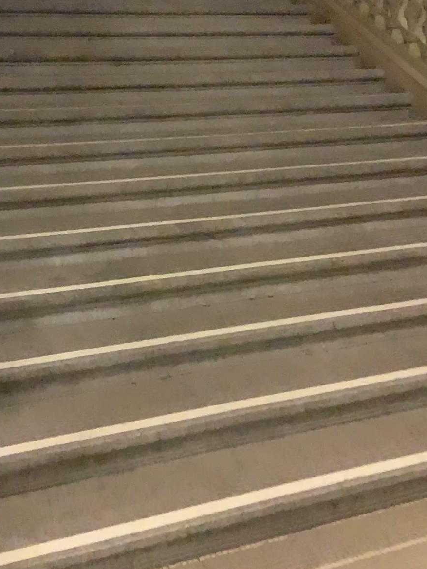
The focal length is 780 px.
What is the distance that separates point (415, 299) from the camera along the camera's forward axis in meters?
3.55

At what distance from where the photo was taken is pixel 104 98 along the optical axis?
174 inches

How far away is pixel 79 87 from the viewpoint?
444cm

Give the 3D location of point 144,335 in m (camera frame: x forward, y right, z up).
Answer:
(3.05, -0.27, -0.20)

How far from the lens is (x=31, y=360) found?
2.86 meters

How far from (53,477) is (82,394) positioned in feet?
1.12

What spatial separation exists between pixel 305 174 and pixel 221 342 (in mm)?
1450

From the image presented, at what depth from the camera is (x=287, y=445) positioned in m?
2.82

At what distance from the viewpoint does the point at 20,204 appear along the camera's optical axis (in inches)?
141

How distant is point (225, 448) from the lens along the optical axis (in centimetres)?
277

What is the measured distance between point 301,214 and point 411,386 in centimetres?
110

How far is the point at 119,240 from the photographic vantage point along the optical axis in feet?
11.4

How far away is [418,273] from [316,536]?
60.4 inches

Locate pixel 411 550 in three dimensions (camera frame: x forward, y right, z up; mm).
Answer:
(2549, 619, -833)

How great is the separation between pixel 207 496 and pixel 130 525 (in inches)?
11.1

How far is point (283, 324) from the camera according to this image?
3.26m

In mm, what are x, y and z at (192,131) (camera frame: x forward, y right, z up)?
(4347, -119, 869)
